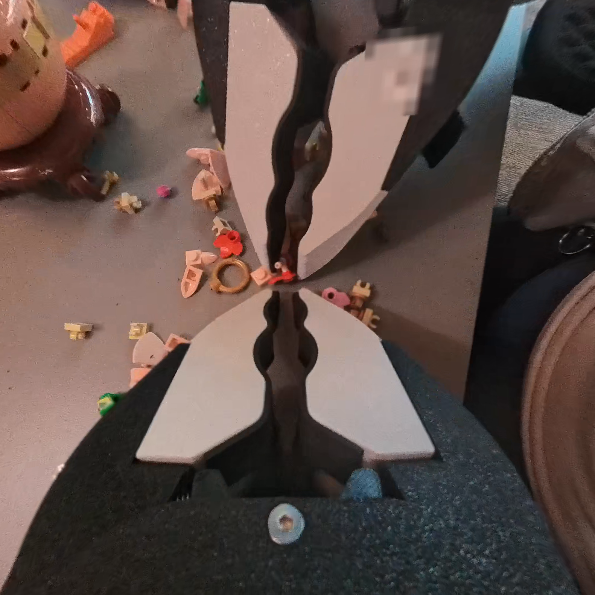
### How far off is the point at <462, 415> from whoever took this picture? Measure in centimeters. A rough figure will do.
7 cm

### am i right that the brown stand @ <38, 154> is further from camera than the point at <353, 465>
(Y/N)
Y

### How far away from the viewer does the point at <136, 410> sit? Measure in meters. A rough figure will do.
0.07 m

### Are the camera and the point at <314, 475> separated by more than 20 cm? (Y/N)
N

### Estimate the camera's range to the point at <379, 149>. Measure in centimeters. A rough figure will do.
11 cm

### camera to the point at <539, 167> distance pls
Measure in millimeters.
255 mm

